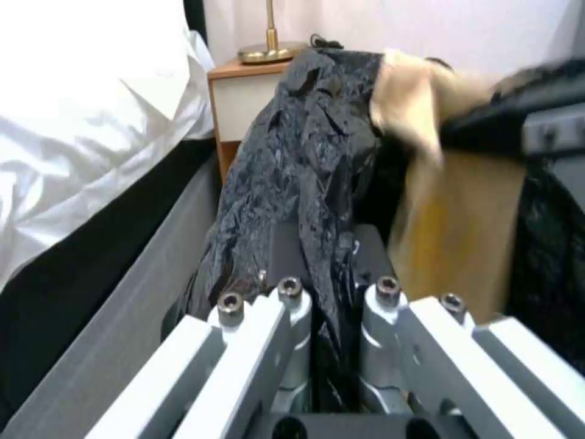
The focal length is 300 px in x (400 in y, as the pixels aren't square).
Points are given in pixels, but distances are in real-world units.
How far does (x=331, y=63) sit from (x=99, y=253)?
1.858ft

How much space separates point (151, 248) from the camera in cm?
70.1

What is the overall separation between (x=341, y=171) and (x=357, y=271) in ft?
0.117

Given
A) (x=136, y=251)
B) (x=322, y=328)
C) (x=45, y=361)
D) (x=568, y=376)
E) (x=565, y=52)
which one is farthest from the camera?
(x=565, y=52)

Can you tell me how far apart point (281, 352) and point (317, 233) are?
1.51 inches

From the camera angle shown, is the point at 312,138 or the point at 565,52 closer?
the point at 312,138

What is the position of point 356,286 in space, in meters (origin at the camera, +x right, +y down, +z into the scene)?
(0.021, 0.016, 0.096)

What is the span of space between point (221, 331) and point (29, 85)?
488 millimetres

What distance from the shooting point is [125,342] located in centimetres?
58.5

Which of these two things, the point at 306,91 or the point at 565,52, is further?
the point at 565,52

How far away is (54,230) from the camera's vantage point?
0.420m

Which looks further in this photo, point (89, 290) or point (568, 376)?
point (89, 290)

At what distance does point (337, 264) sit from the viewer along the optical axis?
0.344 feet

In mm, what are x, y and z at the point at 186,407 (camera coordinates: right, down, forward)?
(-25, 34, 70)

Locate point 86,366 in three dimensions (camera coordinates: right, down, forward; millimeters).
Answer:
(-345, 186, 495)

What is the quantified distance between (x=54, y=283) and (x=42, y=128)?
188mm

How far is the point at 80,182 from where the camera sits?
461 millimetres

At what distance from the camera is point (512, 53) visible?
3.509ft

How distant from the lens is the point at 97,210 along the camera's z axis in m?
0.501

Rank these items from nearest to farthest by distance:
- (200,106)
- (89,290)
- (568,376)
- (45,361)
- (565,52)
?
1. (568,376)
2. (45,361)
3. (89,290)
4. (200,106)
5. (565,52)

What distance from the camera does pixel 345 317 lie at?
0.322 ft

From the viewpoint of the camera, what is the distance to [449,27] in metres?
1.065

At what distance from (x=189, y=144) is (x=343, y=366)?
2.963ft
